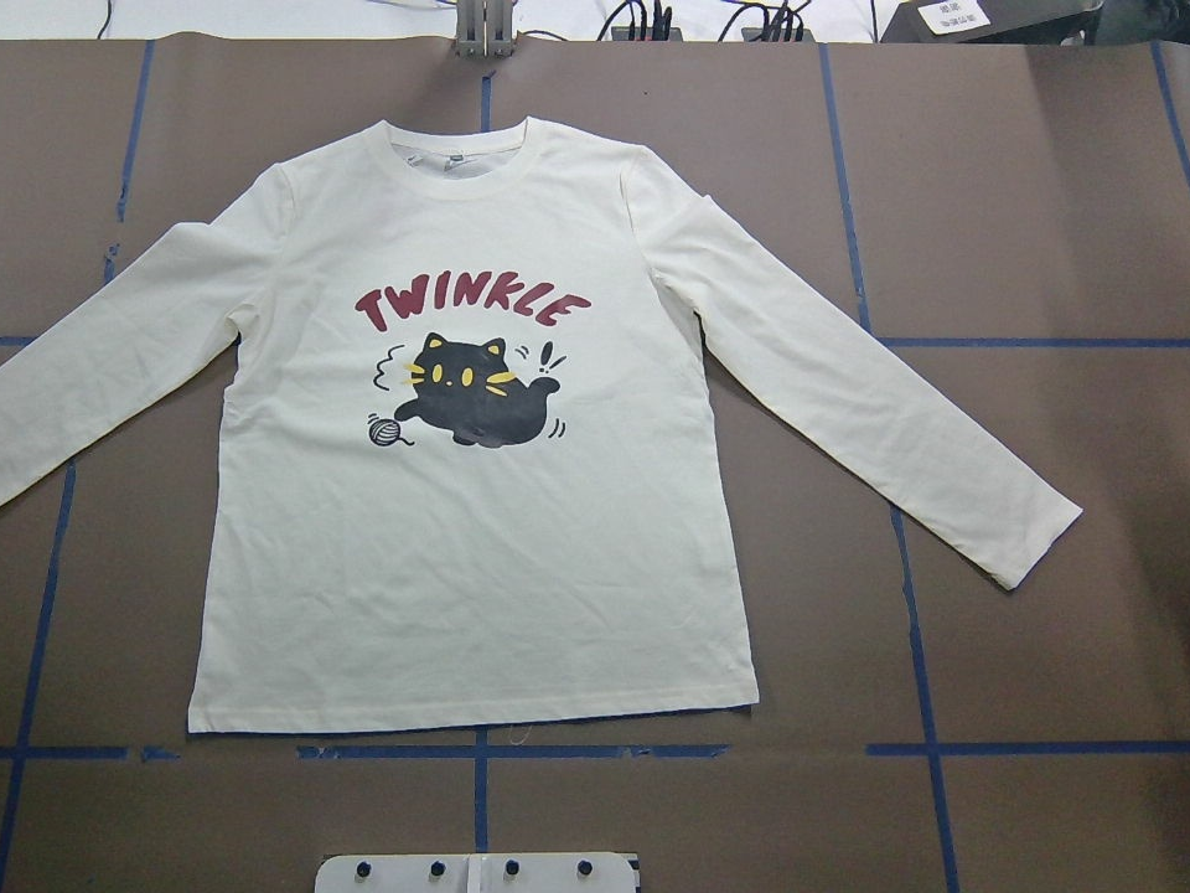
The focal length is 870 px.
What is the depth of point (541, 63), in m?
1.027
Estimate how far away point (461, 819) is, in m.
0.738
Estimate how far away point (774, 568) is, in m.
0.821
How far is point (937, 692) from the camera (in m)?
0.784
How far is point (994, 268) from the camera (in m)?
0.937
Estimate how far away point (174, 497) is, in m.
0.836
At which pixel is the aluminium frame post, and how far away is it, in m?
(485, 29), 0.993 m
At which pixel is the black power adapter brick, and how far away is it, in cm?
(1039, 21), 112.3 cm
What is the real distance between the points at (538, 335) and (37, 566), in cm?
53.2
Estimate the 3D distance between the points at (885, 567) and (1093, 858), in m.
0.286
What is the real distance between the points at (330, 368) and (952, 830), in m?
0.706
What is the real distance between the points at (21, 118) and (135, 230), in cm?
21.3
